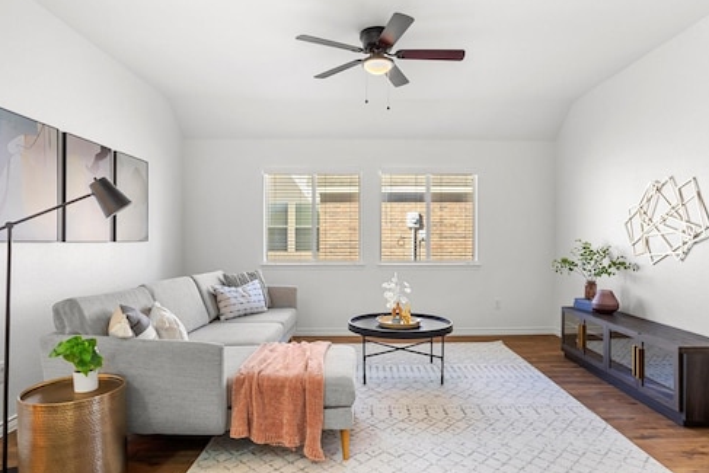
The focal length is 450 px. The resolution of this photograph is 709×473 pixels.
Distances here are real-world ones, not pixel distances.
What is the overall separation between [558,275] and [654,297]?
192 centimetres

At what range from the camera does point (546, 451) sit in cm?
258

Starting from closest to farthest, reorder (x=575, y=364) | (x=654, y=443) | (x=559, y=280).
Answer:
(x=654, y=443), (x=575, y=364), (x=559, y=280)

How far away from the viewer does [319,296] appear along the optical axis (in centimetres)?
589

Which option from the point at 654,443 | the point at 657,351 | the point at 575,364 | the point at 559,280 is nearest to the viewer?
the point at 654,443

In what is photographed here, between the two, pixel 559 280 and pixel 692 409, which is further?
pixel 559 280

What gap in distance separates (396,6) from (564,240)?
3.82m

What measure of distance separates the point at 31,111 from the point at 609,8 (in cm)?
411

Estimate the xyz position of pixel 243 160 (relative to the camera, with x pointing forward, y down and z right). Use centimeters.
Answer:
(593, -98, -143)

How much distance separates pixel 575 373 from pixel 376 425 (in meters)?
2.23

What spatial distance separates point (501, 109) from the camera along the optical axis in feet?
17.8

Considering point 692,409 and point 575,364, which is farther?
point 575,364

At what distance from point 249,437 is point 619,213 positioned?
4.00m

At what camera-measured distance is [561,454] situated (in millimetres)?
2541

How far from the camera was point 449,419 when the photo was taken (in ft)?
10.1

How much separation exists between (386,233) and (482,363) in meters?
2.18

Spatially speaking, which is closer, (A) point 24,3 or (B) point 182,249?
(A) point 24,3

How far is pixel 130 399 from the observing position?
2476 mm

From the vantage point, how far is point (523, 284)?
589 centimetres

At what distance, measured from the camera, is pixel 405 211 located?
6.01 m

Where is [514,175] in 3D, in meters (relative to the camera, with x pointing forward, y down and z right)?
(5.94, -0.81, 2.15)

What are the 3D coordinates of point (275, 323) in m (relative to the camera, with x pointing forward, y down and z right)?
(4.28, 0.83, -0.74)

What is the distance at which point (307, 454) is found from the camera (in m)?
2.45
